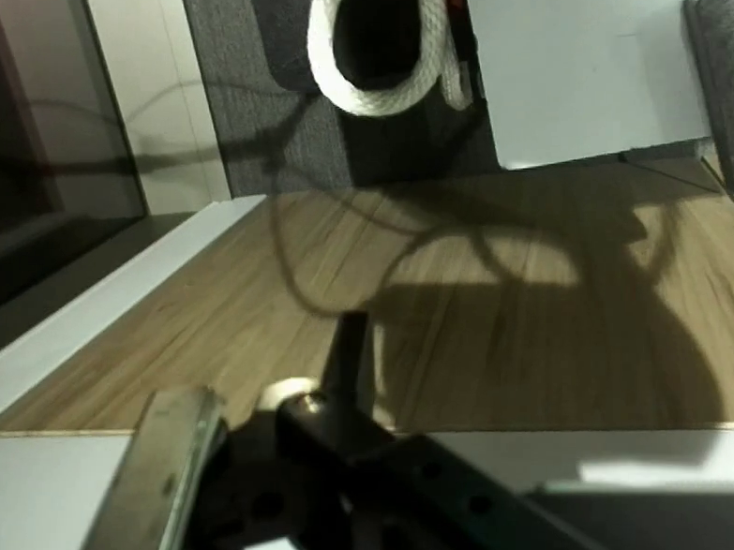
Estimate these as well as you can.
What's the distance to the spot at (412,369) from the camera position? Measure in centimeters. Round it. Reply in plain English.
The camera sees the spot at (412,369) at a depth of 78 cm.
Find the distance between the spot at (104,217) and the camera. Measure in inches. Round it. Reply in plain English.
From where the picture was taken, the spot at (104,217) is about 67 in away.
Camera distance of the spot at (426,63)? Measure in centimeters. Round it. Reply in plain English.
The camera is separated from the spot at (426,63) by 46 cm.
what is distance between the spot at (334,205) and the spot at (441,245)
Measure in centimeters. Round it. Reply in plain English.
The spot at (334,205) and the spot at (441,245) sit about 38 cm from each other.
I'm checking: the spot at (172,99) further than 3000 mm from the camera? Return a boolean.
False
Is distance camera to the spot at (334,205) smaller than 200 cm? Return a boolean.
True
